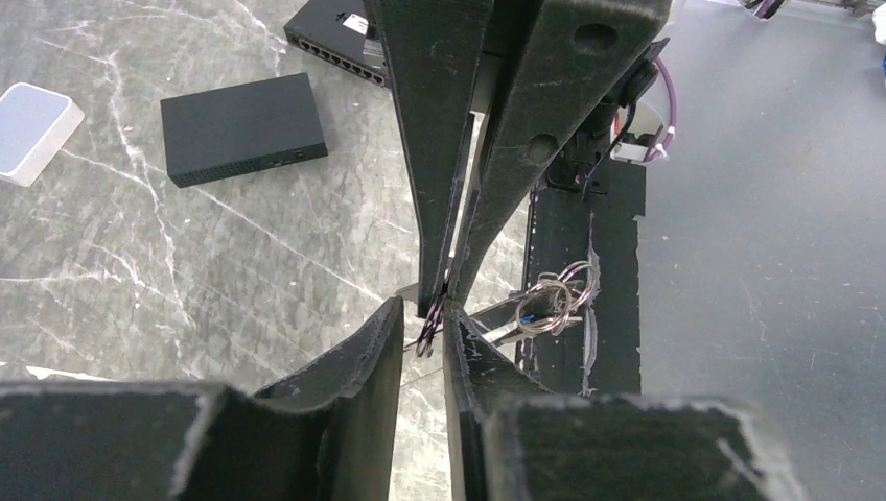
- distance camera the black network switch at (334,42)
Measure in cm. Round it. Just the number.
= 53
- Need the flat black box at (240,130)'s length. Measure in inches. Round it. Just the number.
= 6
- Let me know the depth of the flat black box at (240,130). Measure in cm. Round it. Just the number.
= 47
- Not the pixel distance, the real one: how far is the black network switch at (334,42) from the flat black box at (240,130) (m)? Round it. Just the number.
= 0.16
